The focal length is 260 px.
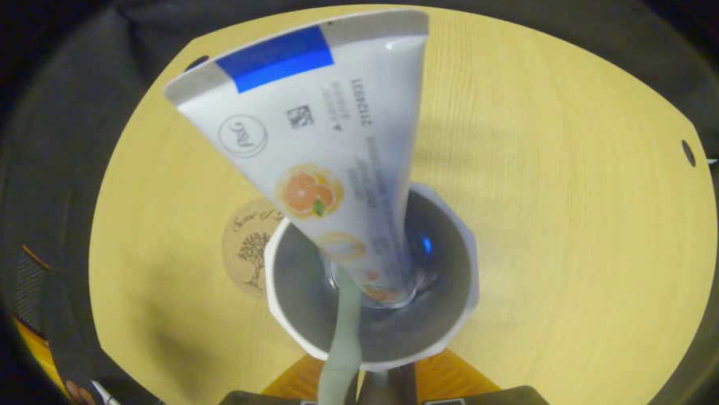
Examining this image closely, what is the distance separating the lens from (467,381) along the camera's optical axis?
2.78 inches

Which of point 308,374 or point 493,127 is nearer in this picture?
point 308,374

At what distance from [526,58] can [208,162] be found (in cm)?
38.3

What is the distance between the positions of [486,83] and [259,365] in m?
0.38

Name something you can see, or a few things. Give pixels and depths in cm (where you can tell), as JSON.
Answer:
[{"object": "white cup", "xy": [444, 311]}, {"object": "round cork coaster", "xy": [246, 247], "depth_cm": 20.4}, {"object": "toothpaste tube", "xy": [328, 143]}, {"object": "pale green toothbrush", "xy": [340, 367]}]

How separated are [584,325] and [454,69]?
1.010 feet

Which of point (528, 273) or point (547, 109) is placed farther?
point (547, 109)

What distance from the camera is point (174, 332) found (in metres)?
0.20

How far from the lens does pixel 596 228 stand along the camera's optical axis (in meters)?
0.15

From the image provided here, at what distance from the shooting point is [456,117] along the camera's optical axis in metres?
0.20

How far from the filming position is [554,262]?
15.8 centimetres

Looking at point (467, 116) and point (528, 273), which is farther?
point (467, 116)

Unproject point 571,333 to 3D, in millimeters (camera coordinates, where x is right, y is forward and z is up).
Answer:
(184, 136, -123)

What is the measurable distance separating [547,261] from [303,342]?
0.19 metres

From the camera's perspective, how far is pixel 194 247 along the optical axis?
0.22 metres

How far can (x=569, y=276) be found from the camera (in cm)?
15.1

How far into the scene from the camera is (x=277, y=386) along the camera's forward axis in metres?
0.07

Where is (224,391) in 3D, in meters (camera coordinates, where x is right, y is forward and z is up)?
(-0.157, 0.176, -0.226)
